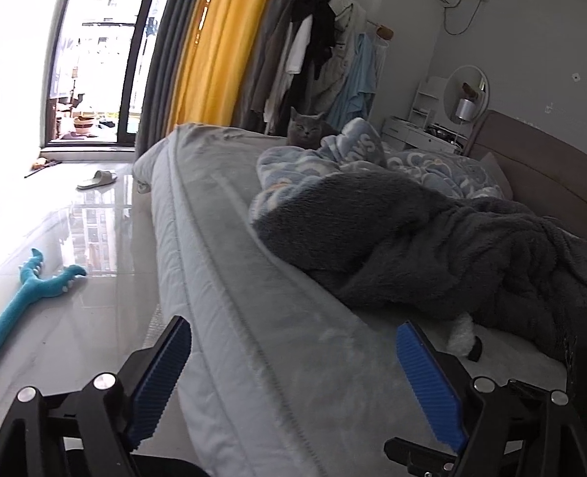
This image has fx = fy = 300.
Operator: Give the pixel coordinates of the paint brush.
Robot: The camera can't see the paint brush from here.
Operator: Find a bed. Give the pixel, then the depth in centimeters.
Robot: <275, 357>, 27 cm
Operator: How far is point <245, 21> from me, looking through this camera? Answer in centimeters. Round it.
Robot: approx. 145 cm
